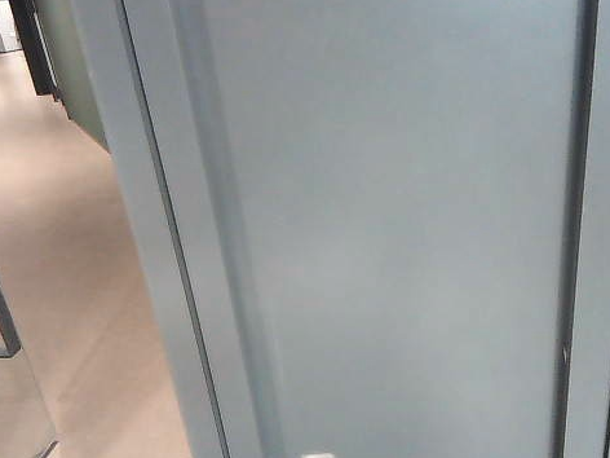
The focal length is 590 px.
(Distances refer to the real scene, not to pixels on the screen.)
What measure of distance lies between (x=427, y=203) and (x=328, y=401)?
0.497ft

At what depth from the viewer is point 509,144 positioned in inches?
12.25

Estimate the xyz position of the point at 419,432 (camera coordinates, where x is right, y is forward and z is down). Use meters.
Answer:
(0.078, 0.390, 0.138)

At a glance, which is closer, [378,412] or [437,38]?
[437,38]

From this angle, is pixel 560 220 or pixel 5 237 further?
pixel 5 237

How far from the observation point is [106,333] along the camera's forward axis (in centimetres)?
242.5

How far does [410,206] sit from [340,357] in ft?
0.365

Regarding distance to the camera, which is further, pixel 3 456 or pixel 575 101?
pixel 3 456

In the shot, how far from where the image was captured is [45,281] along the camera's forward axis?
2.963 metres

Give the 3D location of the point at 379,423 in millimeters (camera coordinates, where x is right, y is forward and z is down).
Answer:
(50, 390, 132)

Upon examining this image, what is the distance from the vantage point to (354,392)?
1.256ft

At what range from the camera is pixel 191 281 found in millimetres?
351

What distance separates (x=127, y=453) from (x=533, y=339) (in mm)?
1643

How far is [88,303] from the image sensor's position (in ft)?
8.822

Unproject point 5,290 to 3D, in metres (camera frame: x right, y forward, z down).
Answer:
(-1.418, 2.926, 0.296)

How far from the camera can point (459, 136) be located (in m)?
0.313

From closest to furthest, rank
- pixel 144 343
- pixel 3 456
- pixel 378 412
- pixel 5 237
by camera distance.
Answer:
pixel 378 412
pixel 3 456
pixel 144 343
pixel 5 237

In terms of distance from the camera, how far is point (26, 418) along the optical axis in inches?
69.35

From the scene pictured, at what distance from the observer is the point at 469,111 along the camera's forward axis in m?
0.308

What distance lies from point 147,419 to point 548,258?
1761 mm

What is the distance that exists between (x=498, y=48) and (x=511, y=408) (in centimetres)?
22.7

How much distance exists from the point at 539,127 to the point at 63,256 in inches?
126.92

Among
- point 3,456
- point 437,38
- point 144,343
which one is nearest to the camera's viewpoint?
point 437,38
